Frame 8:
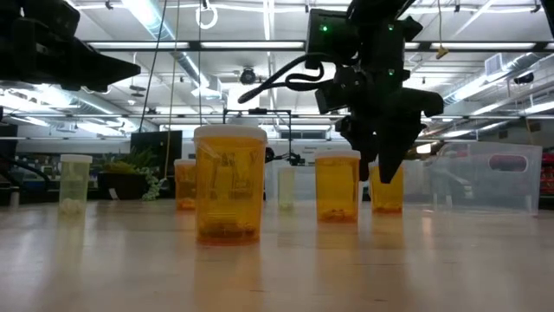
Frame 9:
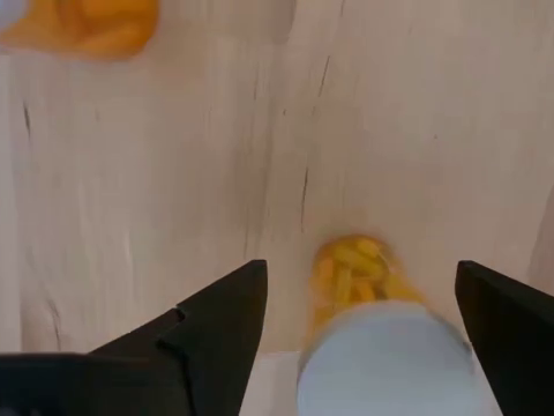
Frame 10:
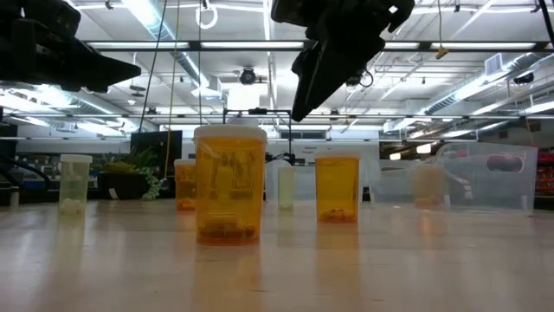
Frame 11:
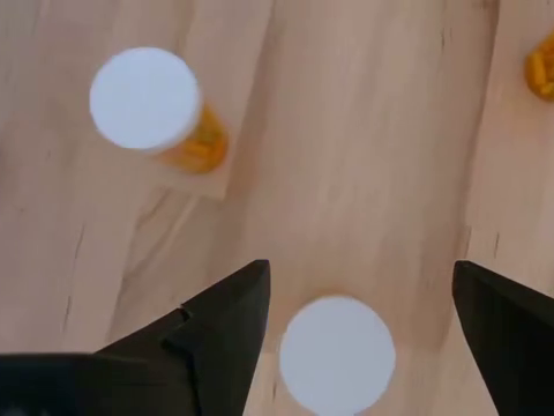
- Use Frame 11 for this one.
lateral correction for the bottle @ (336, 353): left by 9 mm
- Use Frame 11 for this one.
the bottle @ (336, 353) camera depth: 139 mm
